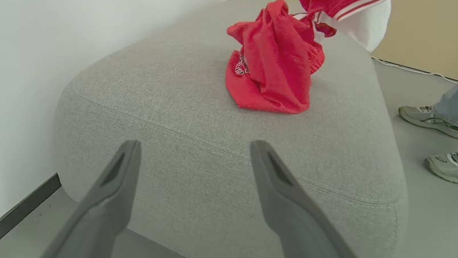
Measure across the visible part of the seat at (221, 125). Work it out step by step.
Physical size ≈ 49.9 cm
Opposite edges: (94, 63), (407, 216)
Size in pixels = √((407 − 94)² + (216 − 63)²) = 348 px
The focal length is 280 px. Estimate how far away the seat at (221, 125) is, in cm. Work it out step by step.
Depth = focal length × physical size / size in pixels = 280 × 49.9 / 348 = 40.1 cm
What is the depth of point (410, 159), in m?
0.899
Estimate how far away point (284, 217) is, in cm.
7.3
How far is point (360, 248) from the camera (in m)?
0.312
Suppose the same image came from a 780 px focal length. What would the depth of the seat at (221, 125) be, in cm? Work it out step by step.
Depth = focal length × physical size / size in pixels = 780 × 49.9 / 348 = 111.8 cm
